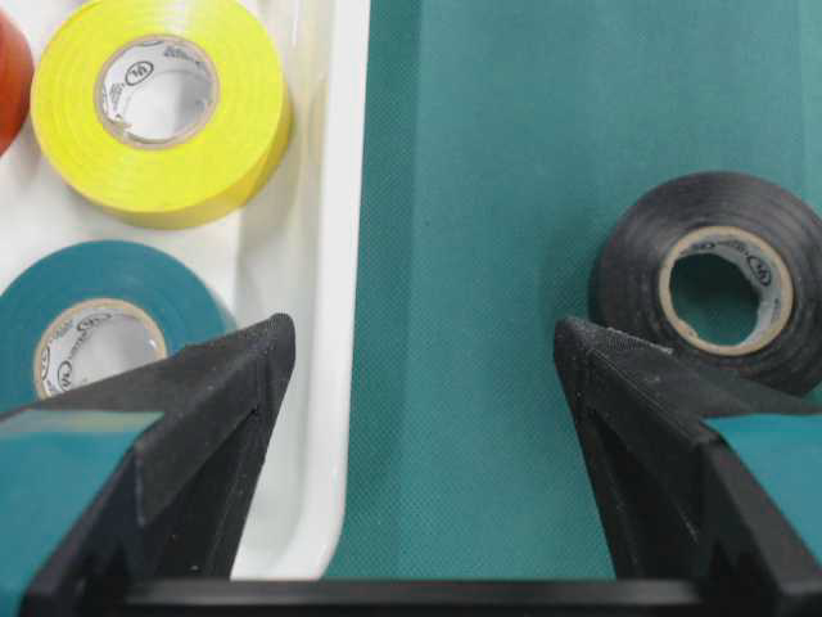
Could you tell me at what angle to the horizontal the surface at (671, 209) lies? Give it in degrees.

2

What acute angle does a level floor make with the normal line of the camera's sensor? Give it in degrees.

78

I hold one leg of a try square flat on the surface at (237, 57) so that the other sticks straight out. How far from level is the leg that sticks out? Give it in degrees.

87

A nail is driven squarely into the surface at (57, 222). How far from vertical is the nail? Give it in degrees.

3

